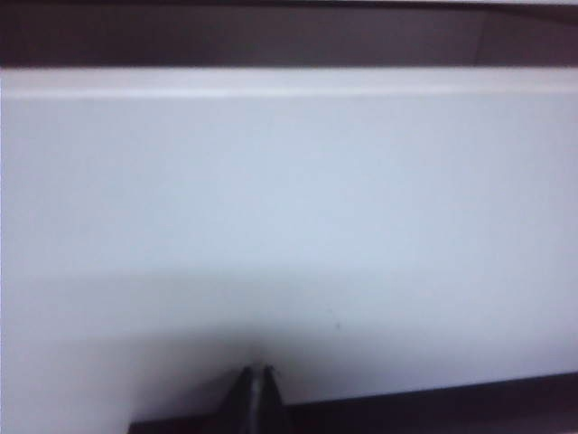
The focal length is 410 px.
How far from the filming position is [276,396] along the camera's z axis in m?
0.084

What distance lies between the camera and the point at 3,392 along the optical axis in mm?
92

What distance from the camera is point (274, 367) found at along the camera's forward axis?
9.9cm

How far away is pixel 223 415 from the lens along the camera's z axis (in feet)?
0.262

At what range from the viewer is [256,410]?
82mm

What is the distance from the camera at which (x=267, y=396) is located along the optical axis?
85 mm

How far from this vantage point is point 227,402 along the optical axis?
0.083 meters
